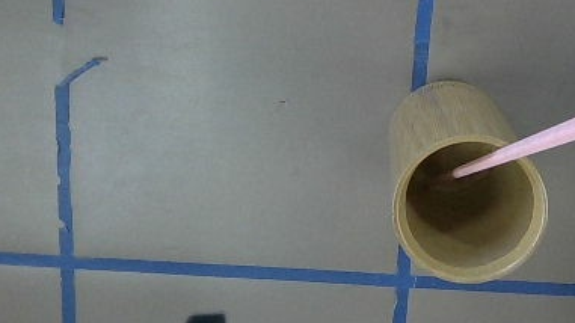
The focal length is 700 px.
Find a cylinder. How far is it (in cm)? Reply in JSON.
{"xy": [470, 230], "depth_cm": 42.5}
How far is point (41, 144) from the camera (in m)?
0.49
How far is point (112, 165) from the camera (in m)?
0.49
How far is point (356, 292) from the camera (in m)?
0.52
